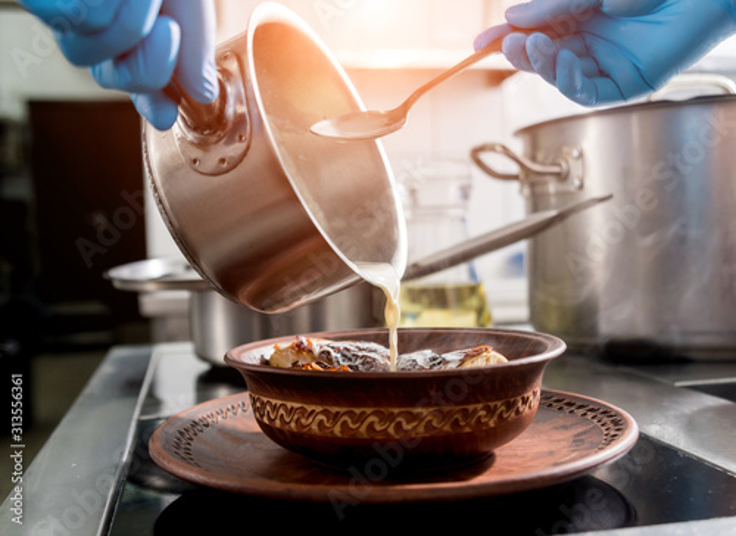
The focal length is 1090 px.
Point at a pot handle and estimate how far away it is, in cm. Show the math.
Pixel: (498, 239)
Endpoints: (404, 276), (611, 195)
Span in pixels = sqrt((611 - 404)^2 + (276 - 195)^2) = 222 px
True span: about 18.0 cm
Depth = focal length * true span / span in pixels = 1090 * 18.0 / 222 = 88.4 cm
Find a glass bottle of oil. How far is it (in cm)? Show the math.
Pixel: (436, 234)
Endpoints: (433, 161), (446, 326)
Span in pixels = sqrt((446 - 433)^2 + (326 - 161)^2) = 166 px
True span: about 15.4 cm
Depth = focal length * true span / span in pixels = 1090 * 15.4 / 166 = 101.1 cm
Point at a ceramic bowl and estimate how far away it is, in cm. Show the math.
Pixel: (399, 399)
Endpoints: (252, 408), (540, 388)
Span in pixels = sqrt((540 - 252)^2 + (408 - 388)^2) = 289 px
True span: about 15.6 cm
Depth = focal length * true span / span in pixels = 1090 * 15.6 / 289 = 58.8 cm
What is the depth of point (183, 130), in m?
0.627
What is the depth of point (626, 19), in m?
0.798
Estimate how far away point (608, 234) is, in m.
0.916
